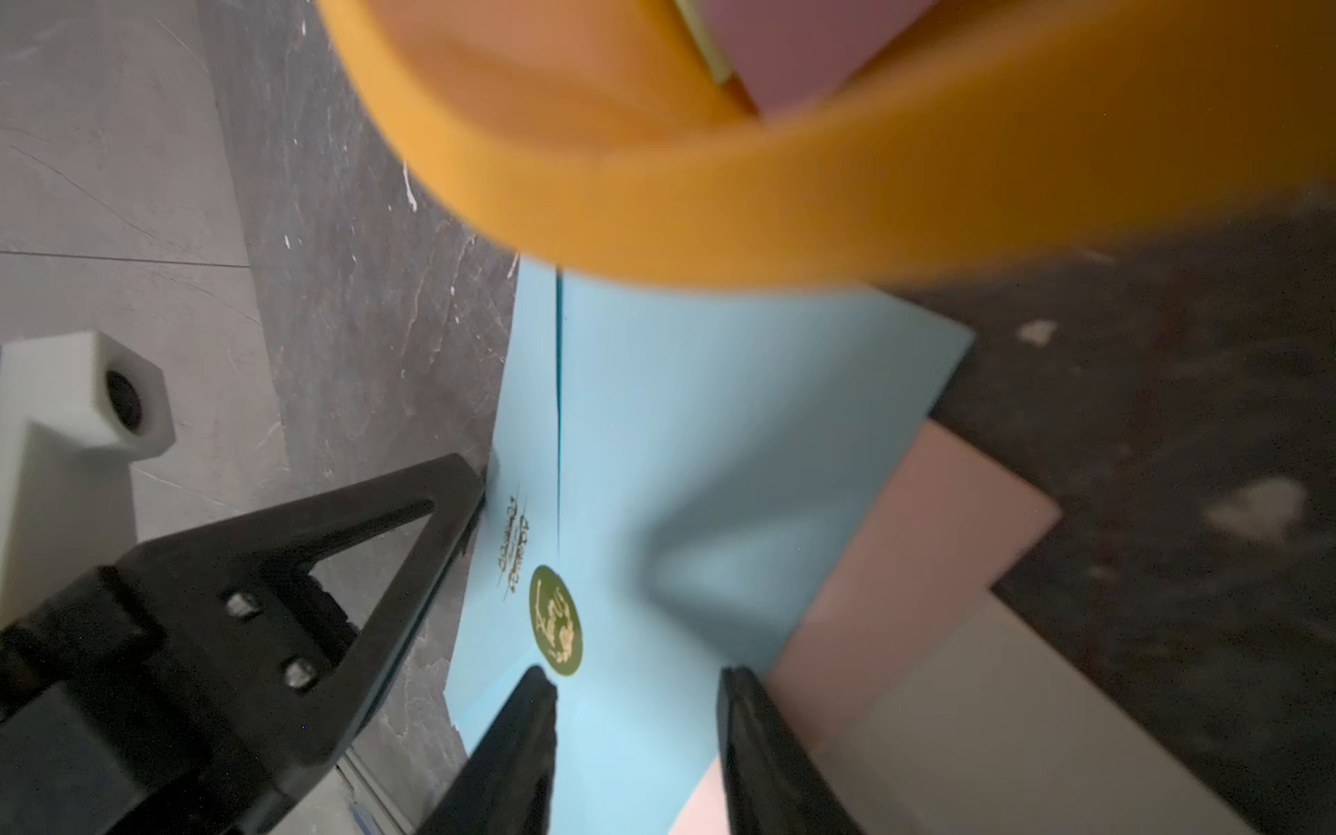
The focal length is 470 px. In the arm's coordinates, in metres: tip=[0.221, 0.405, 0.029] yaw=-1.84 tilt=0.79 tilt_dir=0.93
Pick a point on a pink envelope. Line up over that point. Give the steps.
Pink envelope: at (957, 517)
Spot straight below the gripper: (698, 643)
Gap right in the picture ≈ 0.046 m
Gap up in the picture ≈ 0.042 m
Picture right, in the arm's axes = (cos(yaw), sin(yaw)) = (cos(-1.84), sin(-1.84)) = (-0.266, -0.964)
Picture up, in the arm's axes = (-sin(yaw), cos(yaw)) = (0.964, -0.266)
Move = gap right × picture right + gap up × picture up = 0.046 × (-0.266, -0.964) + 0.042 × (0.964, -0.266) = (0.028, -0.056) m
New position = tip + move = (0.221, 0.405) + (0.028, -0.056) = (0.249, 0.349) m
Length of the move = √(0.028² + (-0.056)²) = 0.063 m
Lined up to begin with (within 0.02 m)? 0.063 ≥ 0.02, so no
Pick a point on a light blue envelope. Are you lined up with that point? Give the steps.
Light blue envelope: at (744, 410)
Spot straight below the gripper: (698, 643)
Gap right in the picture ≈ 0.009 m
Gap up in the picture ≈ 0.052 m
Picture right, in the arm's axes = (cos(yaw), sin(yaw)) = (cos(-1.84), sin(-1.84)) = (-0.266, -0.964)
Picture up, in the arm's axes = (-sin(yaw), cos(yaw)) = (0.964, -0.266)
Move = gap right × picture right + gap up × picture up = 0.009 × (-0.266, -0.964) + 0.052 × (0.964, -0.266) = (0.048, -0.023) m
New position = tip + move = (0.221, 0.405) + (0.048, -0.023) = (0.269, 0.382) m
Length of the move = √(0.048² + (-0.023)²) = 0.053 m
Lined up (within 0.02 m)? 0.053 ≥ 0.02, so no
